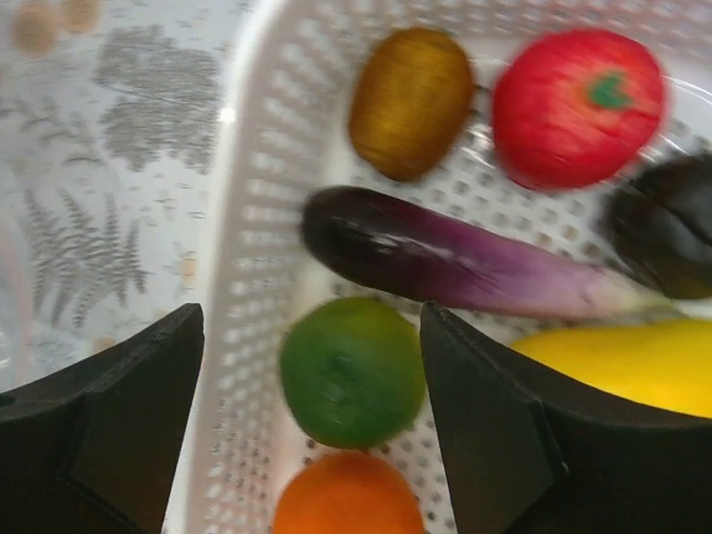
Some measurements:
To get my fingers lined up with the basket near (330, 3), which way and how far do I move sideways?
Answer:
Around 0.7 cm to the right.
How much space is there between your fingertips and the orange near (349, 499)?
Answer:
12.1 cm.
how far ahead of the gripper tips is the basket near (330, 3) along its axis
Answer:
Looks like 11.8 cm.
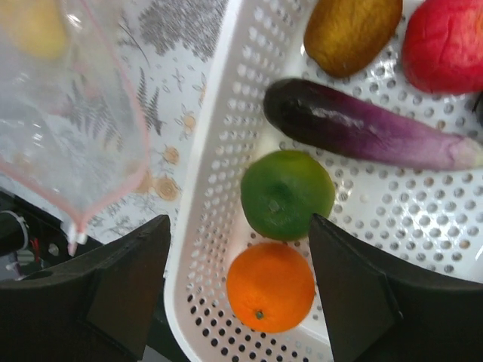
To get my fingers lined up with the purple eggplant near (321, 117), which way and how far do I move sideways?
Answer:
Around 5.6 cm to the right.
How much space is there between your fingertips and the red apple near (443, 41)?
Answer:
14.3 cm.
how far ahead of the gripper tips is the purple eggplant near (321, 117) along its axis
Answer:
Looks like 8.5 cm.
